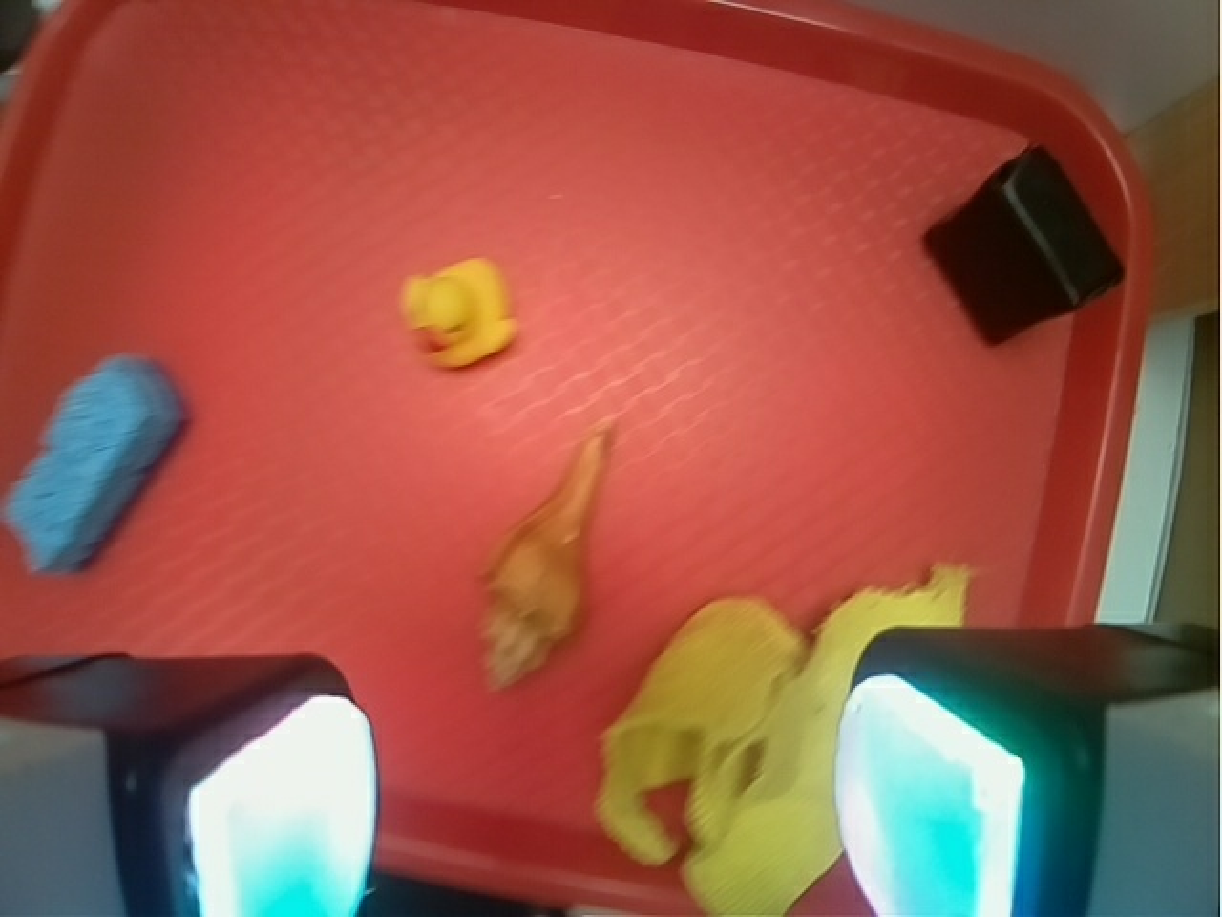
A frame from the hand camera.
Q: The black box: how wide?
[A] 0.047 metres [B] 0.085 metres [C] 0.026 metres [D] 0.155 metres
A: [A]
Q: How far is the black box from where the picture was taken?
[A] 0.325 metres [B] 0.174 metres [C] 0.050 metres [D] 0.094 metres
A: [B]
